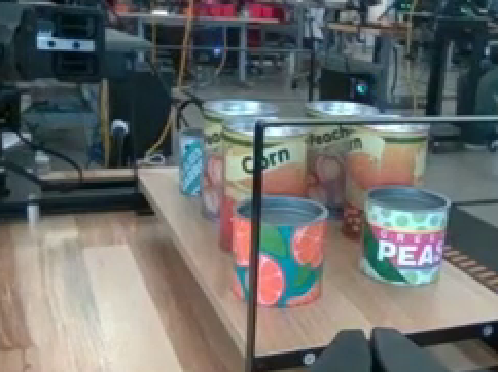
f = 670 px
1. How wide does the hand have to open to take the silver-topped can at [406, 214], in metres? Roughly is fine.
About 0.06 m.
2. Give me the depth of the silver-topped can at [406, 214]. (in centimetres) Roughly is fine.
Its depth is about 50 cm.
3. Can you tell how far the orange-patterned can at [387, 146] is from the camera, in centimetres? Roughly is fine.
About 57 cm from the camera.
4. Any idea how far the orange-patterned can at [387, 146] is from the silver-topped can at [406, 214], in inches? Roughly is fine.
Somewhere around 4 in.
